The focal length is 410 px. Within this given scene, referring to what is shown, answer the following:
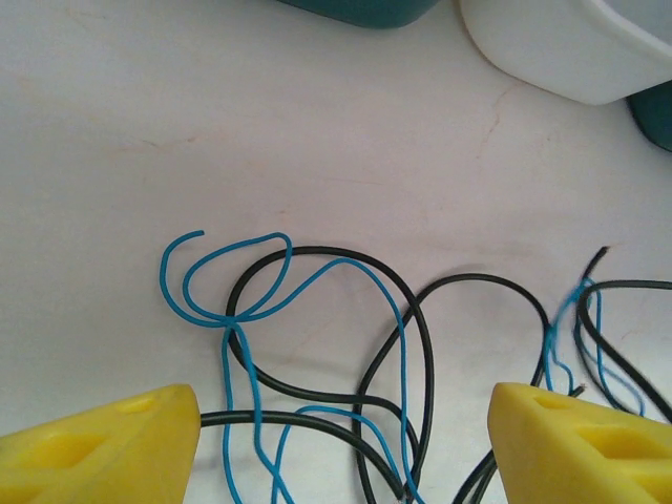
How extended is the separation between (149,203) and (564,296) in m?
0.218

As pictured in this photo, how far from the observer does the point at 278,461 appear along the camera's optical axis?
14.5 centimetres

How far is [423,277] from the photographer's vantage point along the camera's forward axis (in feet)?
0.619

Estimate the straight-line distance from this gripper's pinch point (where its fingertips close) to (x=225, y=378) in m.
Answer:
0.063

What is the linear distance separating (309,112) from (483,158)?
0.332 feet

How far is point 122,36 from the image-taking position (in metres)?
0.145

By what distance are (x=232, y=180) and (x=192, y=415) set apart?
90 mm

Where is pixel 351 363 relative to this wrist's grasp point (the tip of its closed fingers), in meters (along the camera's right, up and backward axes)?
(0.004, -0.010, -0.072)

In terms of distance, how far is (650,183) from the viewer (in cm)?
29.7

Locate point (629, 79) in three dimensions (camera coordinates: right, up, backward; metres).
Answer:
(0.159, 0.093, -0.222)

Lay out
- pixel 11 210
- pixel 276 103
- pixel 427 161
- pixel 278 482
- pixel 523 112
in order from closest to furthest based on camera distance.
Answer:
pixel 11 210
pixel 278 482
pixel 276 103
pixel 427 161
pixel 523 112

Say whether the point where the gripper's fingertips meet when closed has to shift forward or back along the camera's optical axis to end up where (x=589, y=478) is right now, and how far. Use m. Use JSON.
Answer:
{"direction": "back", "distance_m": 0.035}

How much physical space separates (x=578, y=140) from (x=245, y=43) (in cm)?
21.6

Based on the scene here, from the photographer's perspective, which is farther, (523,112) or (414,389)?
(523,112)

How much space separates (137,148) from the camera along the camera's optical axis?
0.463ft

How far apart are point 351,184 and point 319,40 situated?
6.7cm

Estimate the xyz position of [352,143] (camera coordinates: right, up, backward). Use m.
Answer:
(0.007, 0.048, -0.183)

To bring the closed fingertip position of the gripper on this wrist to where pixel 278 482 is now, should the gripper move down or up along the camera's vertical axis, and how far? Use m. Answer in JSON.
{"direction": "down", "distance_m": 0.046}

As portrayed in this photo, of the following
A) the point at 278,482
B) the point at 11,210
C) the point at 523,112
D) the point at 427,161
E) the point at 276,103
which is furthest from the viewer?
the point at 523,112

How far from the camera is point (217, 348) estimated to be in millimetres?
143

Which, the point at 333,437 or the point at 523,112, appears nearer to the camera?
the point at 333,437

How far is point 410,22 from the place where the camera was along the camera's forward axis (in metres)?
0.194

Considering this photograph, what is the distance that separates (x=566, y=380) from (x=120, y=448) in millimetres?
227

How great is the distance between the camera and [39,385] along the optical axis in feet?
0.388

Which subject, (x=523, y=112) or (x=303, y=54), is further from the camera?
(x=523, y=112)

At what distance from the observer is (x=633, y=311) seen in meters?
0.261

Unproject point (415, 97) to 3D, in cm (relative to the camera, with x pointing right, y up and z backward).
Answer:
(3.9, 7.7, -20.5)
